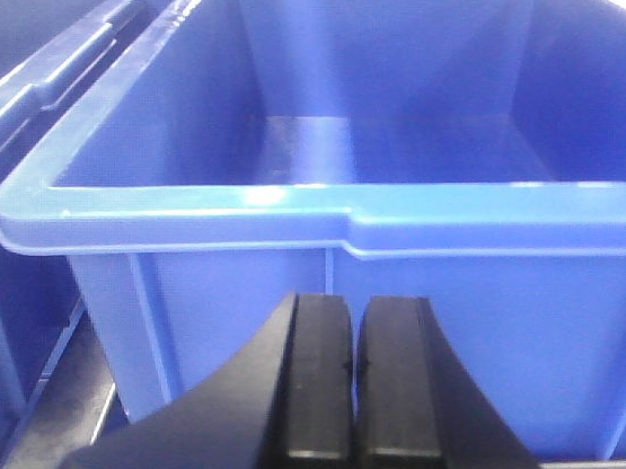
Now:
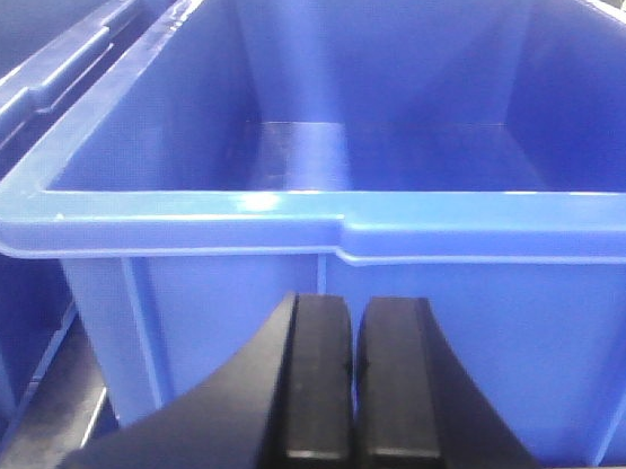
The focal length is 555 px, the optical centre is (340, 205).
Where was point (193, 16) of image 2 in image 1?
[195, 11]
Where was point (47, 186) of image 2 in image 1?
[53, 183]
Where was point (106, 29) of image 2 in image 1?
[109, 26]
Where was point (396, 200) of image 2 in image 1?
[403, 193]
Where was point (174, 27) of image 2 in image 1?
[176, 22]
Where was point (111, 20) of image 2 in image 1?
[113, 16]
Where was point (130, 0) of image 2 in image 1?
out of view
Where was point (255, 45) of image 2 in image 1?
[258, 40]
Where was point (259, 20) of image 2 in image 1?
[263, 15]
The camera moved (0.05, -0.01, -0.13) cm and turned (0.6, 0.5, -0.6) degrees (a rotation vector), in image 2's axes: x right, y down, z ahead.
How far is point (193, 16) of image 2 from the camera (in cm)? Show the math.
Match in image 1: (195, 11)
Lens distortion: small
Corrected for the turn = (195, 11) rotated by (-0.6, -0.5, 0.6) degrees = (192, 16)
Disparity in x = 192 - 193 = -1 px, too small to triangulate
Depth ~ 41.6 cm
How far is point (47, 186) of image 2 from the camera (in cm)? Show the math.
Match in image 1: (53, 183)
Lens distortion: small
Corrected for the turn = (53, 183) rotated by (-0.6, -0.5, 0.6) degrees = (47, 186)
Disparity in x = 47 - 47 = 0 px, too small to triangulate
Depth ~ 19.4 cm
